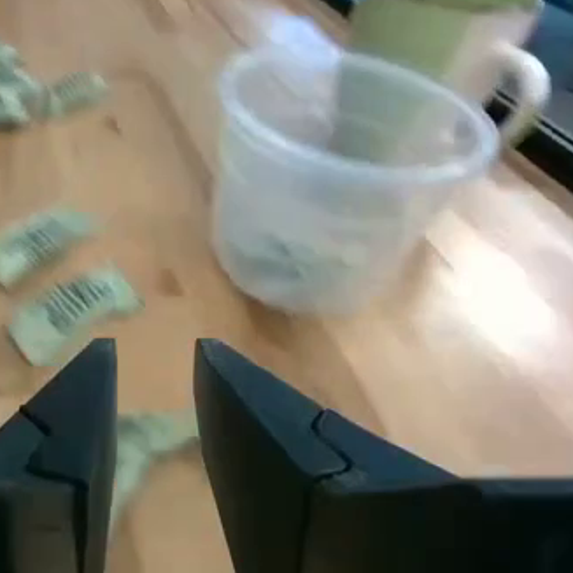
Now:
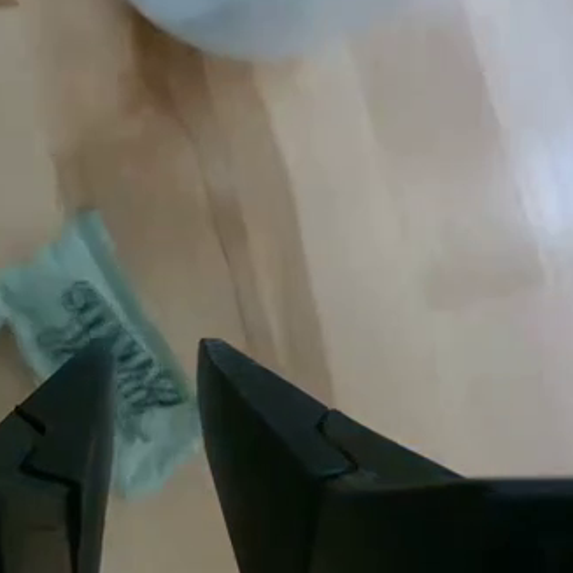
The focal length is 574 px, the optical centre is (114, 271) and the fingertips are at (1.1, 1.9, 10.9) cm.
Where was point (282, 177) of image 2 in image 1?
[354, 376]
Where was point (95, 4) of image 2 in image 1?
[225, 295]
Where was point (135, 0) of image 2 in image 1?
[246, 290]
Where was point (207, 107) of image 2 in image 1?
[297, 342]
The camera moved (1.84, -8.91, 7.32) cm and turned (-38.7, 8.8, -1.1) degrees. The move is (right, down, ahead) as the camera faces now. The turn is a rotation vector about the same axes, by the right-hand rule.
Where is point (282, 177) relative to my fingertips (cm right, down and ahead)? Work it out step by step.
Same point in image 1: (354, 376)
Lens distortion: small
With the camera's turn undone = (354, 376) rotated by (38.7, -8.8, 1.1) degrees = (275, -29)
Parallax in y = -29 - 177 = -206 px
Pixels from centre = -29 - 271 = -300 px
Depth = (focal length * move down - pixels from centre * move ahead) / parallax = (574 * (-8.91) - (-300) * 7.32) / (-206) = (-5114.34 - (-2196)) / (-206) = -2918.34 / (-206) = 14.2 cm
Right of the camera = (x - centre x) * depth / focal length = (282 - 114) * 14.2 / 574 = 4.2 cm
Down from the camera = (y - centre y) * depth / focal length = (177 - 271) * 14.2 / 574 = -2.3 cm
Offset = (right, down, depth) - fingertips = (4.2, -2.3, 14.2) - (1.1, 1.9, 10.9) = (3.1, -4.2, 3.3) cm
Would closing now pinch that exact spot? no
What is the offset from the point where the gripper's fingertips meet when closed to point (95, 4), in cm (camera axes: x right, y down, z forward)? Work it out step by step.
Same point in image 1: (225, 295)
Lens distortion: small
With the camera's turn undone = (225, 295) rotated by (38.7, -8.8, 1.1) degrees = (151, -145)
Parallax in y = -145 - 4 = -149 px
Pixels from centre = -145 - 271 = -416 px
Depth = (focal length * move down - pixels from centre * move ahead) / parallax = (574 * (-8.91) - (-416) * 7.32) / (-149) = (-5114.34 - (-3045.12)) / (-149) = -2069.22 / (-149) = 13.9 cm
Right of the camera = (x - centre x) * depth / focal length = (95 - 114) * 13.9 / 574 = -0.5 cm
Down from the camera = (y - centre y) * depth / focal length = (4 - 271) * 13.9 / 574 = -6.5 cm
Offset = (right, down, depth) - fingertips = (-0.5, -6.5, 13.9) - (1.1, 1.9, 10.9) = (-1.6, -8.4, 3.0) cm
Would closing now pinch that exact spot? no
